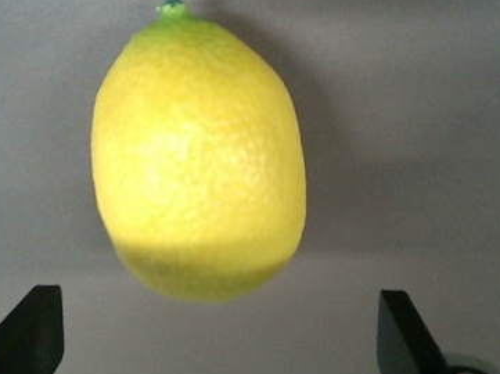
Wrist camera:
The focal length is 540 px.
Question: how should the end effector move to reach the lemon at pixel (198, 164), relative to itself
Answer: left: 0.3 cm; up: 5.3 cm; back: 3.1 cm

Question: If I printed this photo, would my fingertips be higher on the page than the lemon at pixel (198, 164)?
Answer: no

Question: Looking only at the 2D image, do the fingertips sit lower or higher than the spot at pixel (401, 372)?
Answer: higher

